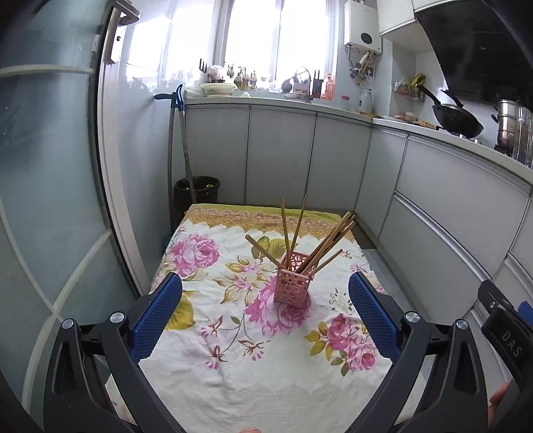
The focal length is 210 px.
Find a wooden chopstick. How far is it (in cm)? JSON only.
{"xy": [267, 254], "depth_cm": 36.5}
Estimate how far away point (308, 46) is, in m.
1.395
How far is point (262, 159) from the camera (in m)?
1.249
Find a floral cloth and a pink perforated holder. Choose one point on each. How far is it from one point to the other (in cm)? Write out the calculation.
Floral cloth: pixel (236, 360), depth ≈ 30.0 cm
Pink perforated holder: pixel (291, 284), depth ≈ 40.3 cm
Gap in the image plane ≈ 15.8 cm
Depth gap = 40.3 - 30.0 = 10.3 cm
Straight-line distance = √(gap in the image plane² + depth gap²) = √(15.8² + 10.3²) = 18.9 cm
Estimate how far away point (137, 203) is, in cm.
69.1
